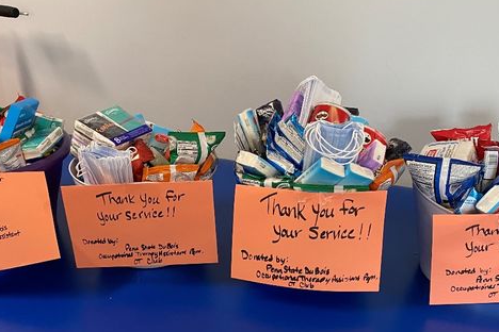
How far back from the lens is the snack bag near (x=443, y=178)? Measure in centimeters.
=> Its depth is about 131.2 centimeters.
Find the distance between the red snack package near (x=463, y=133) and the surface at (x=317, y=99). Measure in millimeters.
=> They're about 296 millimeters apart.
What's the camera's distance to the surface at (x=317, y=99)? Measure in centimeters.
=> Somewhere near 145.5 centimeters.
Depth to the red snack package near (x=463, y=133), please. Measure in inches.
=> The camera is 58.2 inches from the red snack package near (x=463, y=133).
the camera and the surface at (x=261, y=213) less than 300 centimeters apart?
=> Yes
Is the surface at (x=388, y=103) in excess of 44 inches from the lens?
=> Yes
